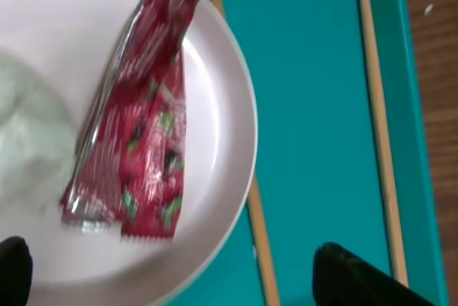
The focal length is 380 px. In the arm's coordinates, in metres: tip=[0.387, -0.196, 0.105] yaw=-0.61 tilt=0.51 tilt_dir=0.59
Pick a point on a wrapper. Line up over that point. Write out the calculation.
Wrapper: at (124, 189)
Spot straight below the gripper: (134, 198)
Error right in the image ≈ -0.005 m
Error up in the image ≈ 0.005 m
Image right, in the arm's axes = (cos(yaw), sin(yaw)) = (cos(-0.61), sin(-0.61)) = (0.820, -0.573)
Image up, in the arm's axes = (-sin(yaw), cos(yaw)) = (0.573, 0.820)
Move = error right · image right + error up · image up = -0.005 · (0.820, -0.573) + 0.005 · (0.573, 0.820) = (-0.001, 0.007) m
New position = tip + move = (0.387, -0.196) + (-0.001, 0.007) = (0.386, -0.189) m
Length of the move = √((-0.001)² + 0.007²) = 0.007 m
Lined up before moving (within 0.02 m)? 0.007 < 0.02, so yes
